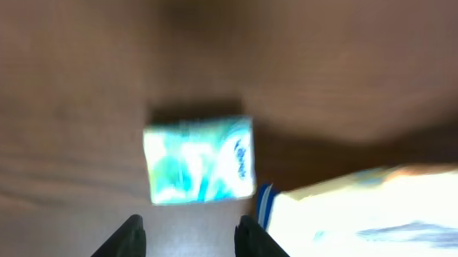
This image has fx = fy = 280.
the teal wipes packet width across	0.070 m
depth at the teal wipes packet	0.186 m
